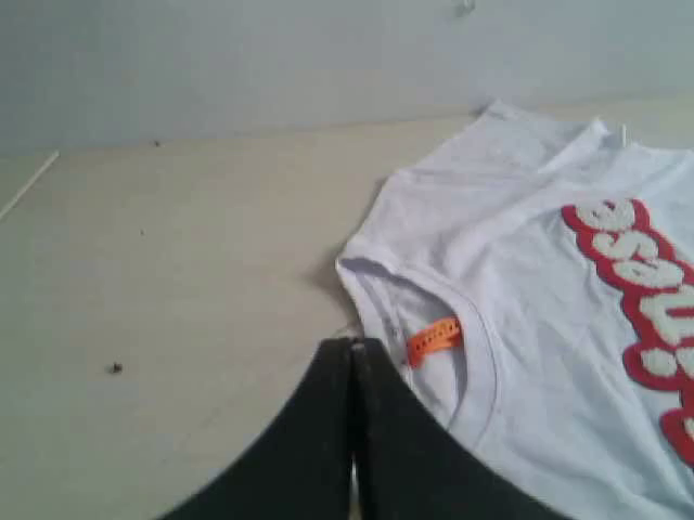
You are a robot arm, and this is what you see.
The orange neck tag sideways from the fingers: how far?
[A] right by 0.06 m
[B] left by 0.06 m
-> [A] right by 0.06 m
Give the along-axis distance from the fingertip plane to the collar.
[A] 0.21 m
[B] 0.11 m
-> [A] 0.21 m
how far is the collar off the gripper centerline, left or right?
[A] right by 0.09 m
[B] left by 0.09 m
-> [A] right by 0.09 m
